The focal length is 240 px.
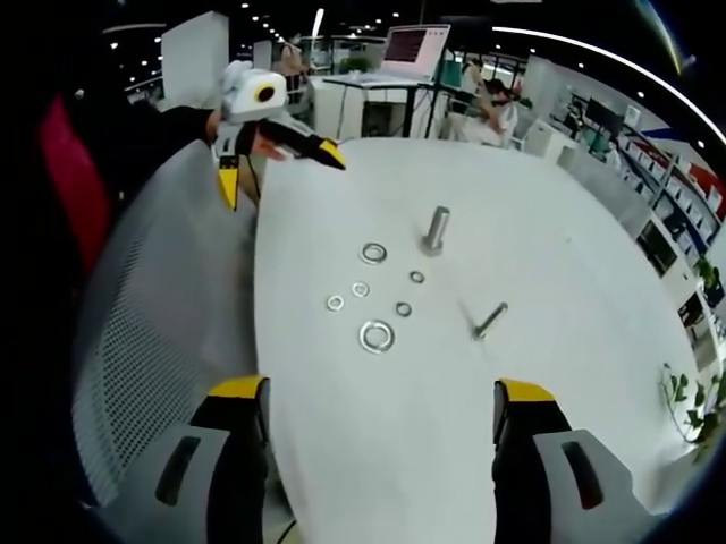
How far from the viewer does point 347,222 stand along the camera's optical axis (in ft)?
1.132

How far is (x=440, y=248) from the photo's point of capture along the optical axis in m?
0.308

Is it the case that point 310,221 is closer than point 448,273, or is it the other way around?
point 448,273

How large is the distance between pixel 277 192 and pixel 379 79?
52.3cm

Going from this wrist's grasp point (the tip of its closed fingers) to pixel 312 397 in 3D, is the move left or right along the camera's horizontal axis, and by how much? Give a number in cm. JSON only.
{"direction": "left", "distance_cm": 5.7}

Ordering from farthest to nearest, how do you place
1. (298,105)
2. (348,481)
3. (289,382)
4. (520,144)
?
(298,105), (520,144), (289,382), (348,481)

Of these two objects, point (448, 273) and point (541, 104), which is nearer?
point (448, 273)

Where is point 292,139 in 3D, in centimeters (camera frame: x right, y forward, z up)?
(-10.5, 27.1, 18.2)

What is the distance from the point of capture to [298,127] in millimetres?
268

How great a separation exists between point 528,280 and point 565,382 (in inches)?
6.31

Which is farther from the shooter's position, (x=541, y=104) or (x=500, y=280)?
(x=541, y=104)

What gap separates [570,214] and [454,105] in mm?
2738

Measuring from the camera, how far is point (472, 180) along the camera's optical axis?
480 mm

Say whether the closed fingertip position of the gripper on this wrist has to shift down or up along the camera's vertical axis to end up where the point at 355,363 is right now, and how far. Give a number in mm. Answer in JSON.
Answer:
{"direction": "down", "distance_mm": 21}

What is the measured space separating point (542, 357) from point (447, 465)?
0.171 metres

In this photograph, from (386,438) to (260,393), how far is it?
138 mm

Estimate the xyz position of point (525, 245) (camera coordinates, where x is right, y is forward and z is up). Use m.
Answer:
(0.268, 0.353, 0.054)

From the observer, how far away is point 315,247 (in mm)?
309

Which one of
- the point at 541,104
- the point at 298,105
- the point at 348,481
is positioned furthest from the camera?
the point at 541,104

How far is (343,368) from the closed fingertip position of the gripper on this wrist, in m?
0.097

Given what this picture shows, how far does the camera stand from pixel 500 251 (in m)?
0.336

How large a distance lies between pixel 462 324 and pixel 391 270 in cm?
10.6

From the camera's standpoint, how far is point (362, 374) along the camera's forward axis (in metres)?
0.212

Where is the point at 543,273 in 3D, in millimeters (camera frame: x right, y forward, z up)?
(277, 315, 4)

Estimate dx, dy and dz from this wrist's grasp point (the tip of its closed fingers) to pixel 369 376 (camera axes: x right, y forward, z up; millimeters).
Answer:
(-6, 85, -32)

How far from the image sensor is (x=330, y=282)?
275mm

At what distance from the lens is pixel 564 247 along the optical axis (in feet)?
1.216
